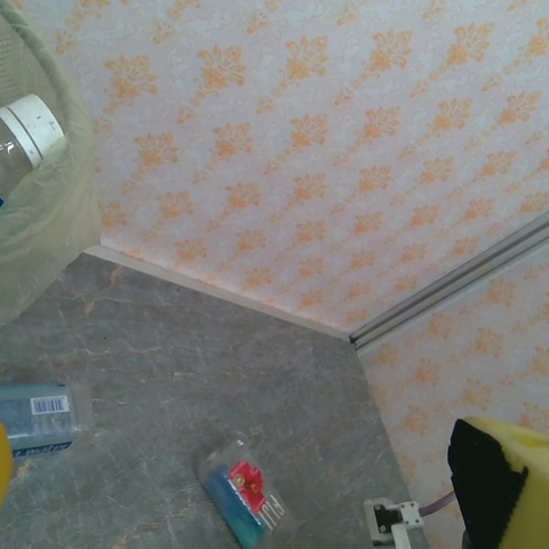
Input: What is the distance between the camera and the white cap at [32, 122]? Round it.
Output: I'd estimate 8 in.
